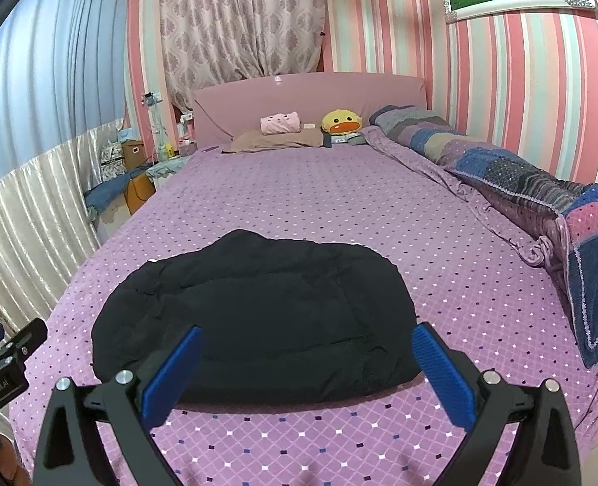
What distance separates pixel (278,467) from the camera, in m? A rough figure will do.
0.25 m.
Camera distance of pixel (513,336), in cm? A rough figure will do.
37 cm.
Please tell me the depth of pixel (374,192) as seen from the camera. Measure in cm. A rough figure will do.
102 cm.
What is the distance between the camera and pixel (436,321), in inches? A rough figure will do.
18 in.
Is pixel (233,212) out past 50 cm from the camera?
Yes.
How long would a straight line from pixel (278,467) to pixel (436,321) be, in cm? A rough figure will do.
41 cm.
